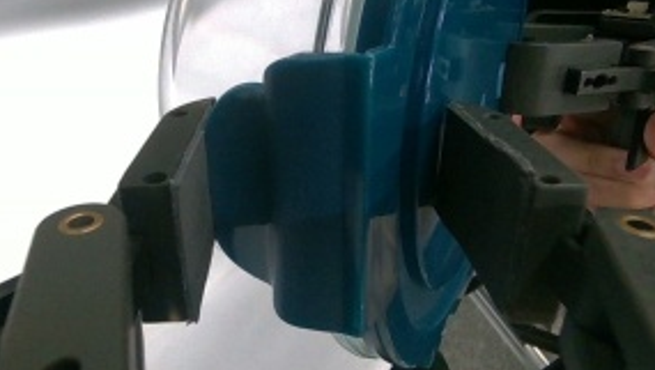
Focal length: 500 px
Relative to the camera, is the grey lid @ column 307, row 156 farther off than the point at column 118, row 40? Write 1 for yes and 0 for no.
No grey lid visible
